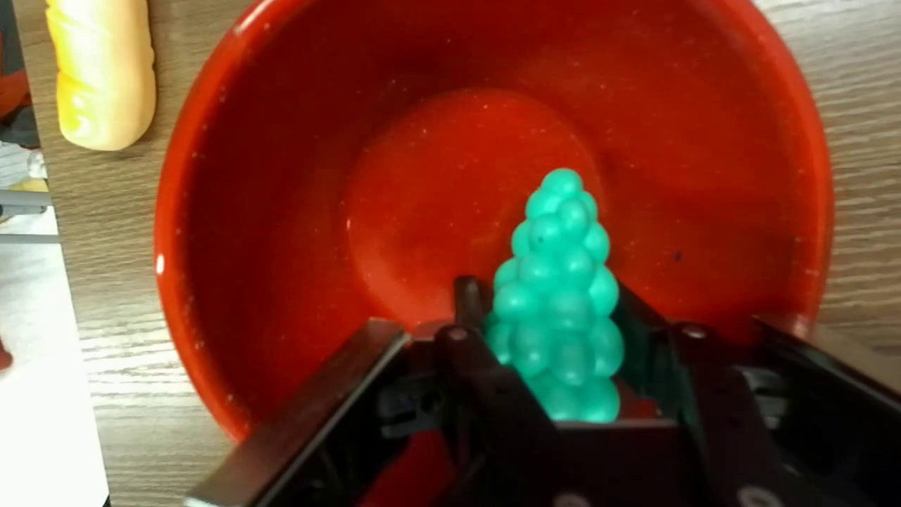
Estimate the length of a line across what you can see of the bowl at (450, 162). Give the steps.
True span ≈ 14.7 cm
Edge pixels: (155, 238), (816, 111)
Apparent span = sqrt((816 - 155)^2 + (238 - 111)^2) = 673 px
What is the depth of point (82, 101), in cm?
19.6
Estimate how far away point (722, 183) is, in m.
0.15
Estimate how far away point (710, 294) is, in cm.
15.4
